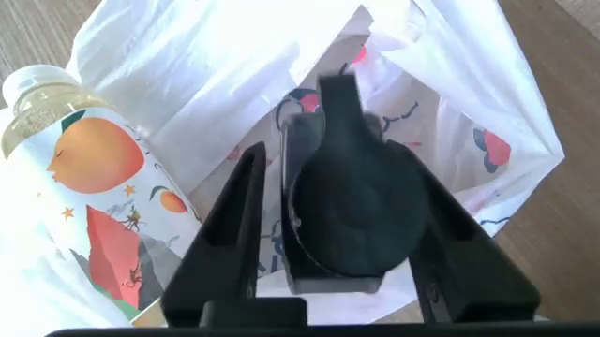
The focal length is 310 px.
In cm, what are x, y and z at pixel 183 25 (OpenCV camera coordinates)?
(-7.6, -9.3, 20.1)

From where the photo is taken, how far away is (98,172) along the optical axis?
0.143 m

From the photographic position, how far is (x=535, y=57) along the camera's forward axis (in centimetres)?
23.2

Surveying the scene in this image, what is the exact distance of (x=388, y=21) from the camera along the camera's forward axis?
0.169 m

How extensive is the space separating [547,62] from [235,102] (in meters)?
0.235

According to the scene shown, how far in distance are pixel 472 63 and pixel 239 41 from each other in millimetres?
139

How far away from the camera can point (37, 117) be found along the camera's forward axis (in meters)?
0.147

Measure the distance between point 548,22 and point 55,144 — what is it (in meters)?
0.341

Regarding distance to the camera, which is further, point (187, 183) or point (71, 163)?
point (187, 183)

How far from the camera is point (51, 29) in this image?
231mm

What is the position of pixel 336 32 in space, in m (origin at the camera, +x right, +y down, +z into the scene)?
(0.023, -0.084, 0.189)

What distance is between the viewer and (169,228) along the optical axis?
14.6 cm

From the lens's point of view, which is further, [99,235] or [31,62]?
[31,62]

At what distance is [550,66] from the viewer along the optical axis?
0.752 feet

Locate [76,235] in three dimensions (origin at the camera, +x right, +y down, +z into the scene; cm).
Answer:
(-10.0, 3.1, 13.7)

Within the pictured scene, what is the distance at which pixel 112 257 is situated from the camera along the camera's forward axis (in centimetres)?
13.7

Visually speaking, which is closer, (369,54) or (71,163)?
(71,163)

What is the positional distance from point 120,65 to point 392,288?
0.212 metres

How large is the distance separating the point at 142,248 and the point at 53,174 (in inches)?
2.09

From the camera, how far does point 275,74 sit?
7.90 inches

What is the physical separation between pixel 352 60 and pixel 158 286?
16.7cm
